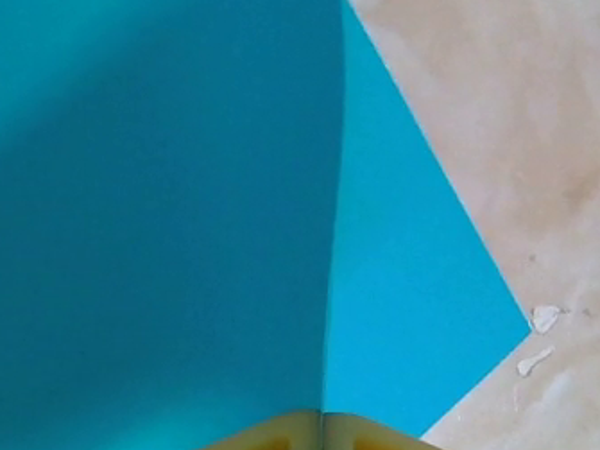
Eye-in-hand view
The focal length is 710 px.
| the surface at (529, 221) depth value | 6.2 inches. |
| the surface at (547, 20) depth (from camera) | 6.1 inches. |
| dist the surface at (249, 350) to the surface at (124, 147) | 1.7 inches. |
